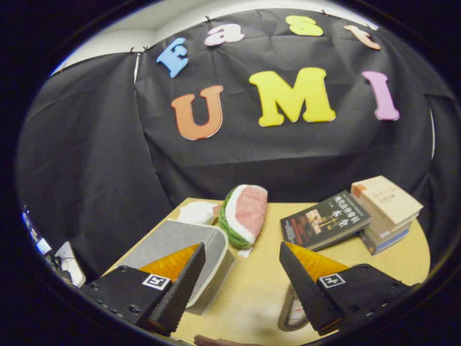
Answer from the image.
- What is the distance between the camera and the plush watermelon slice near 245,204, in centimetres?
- About 48.9 centimetres
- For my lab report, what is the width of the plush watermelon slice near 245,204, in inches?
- About 5.7 inches
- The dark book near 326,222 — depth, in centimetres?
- About 38.7 centimetres
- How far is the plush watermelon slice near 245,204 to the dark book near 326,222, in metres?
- About 0.262 metres
